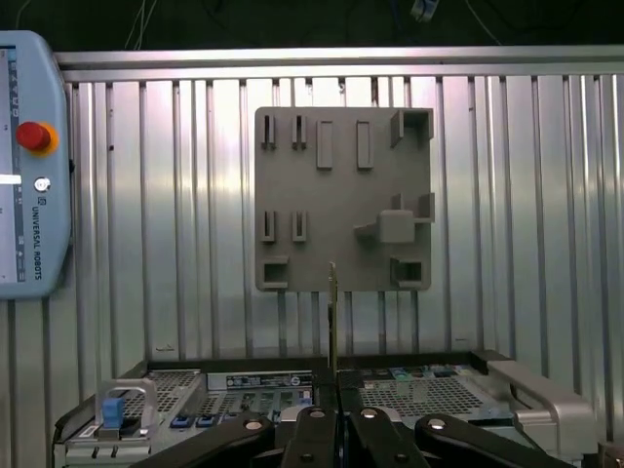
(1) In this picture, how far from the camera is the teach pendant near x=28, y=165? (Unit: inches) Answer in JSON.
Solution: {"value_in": 16.5}
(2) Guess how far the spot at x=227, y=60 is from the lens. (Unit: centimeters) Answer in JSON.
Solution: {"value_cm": 46.2}
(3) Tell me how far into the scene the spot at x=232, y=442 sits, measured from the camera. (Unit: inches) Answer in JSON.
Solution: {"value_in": 3.8}
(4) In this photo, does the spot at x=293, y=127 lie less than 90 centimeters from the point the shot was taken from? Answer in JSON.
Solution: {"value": true}
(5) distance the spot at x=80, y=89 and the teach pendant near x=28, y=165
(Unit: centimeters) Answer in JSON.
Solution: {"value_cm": 11.0}
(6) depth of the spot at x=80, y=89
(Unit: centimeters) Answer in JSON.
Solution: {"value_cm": 45.6}
